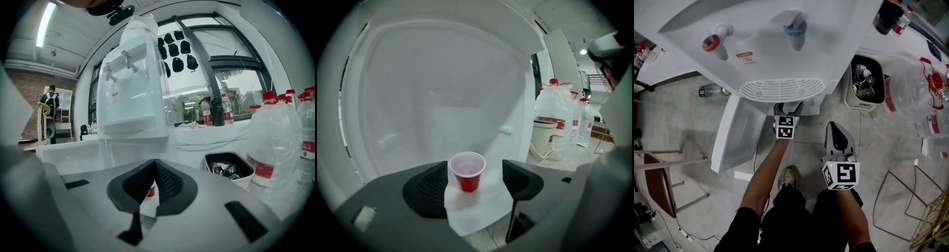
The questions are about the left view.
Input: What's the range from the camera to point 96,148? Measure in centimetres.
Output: 26.3 centimetres
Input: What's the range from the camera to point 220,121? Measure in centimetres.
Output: 41.3 centimetres
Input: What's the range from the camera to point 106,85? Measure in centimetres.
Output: 28.5 centimetres
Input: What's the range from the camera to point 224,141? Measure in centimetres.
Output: 35.6 centimetres
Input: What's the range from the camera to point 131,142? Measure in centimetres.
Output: 26.2 centimetres
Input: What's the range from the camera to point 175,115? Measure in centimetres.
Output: 85.3 centimetres
